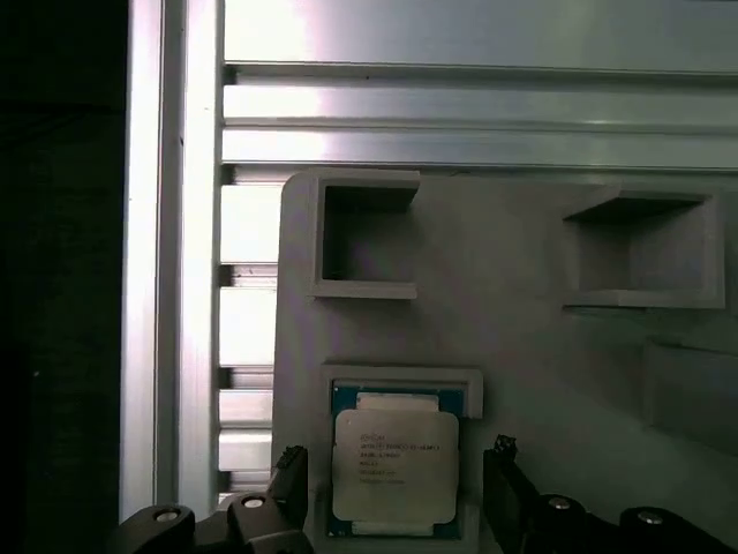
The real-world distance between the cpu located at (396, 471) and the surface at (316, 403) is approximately 3.6cm.
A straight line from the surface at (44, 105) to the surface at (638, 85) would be 120.4cm long.
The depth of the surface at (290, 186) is 17.4cm.
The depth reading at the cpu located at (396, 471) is 15.5cm.
